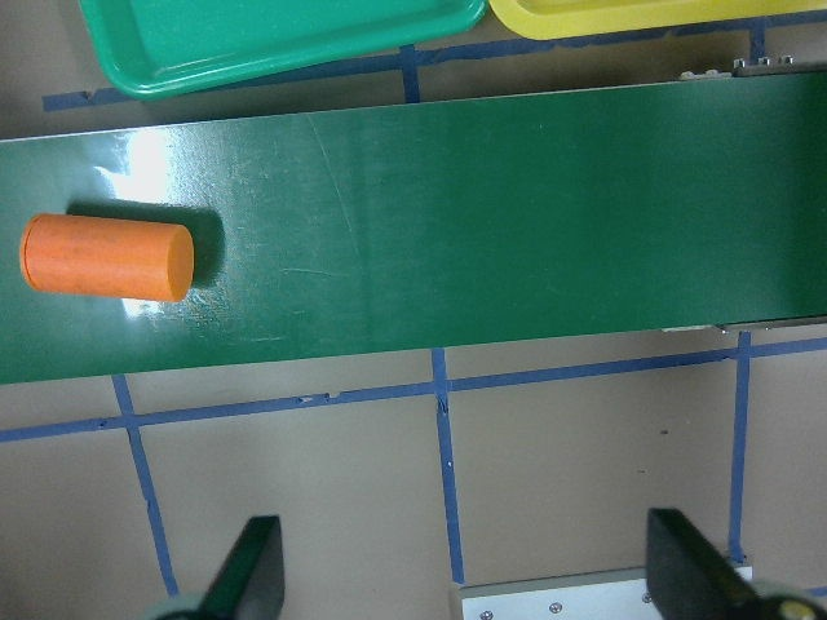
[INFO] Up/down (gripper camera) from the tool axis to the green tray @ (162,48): up
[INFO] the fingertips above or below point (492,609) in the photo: above
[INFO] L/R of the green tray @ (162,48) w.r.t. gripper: left
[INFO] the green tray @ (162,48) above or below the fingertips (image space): above
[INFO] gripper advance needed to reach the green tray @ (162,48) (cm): 25.9
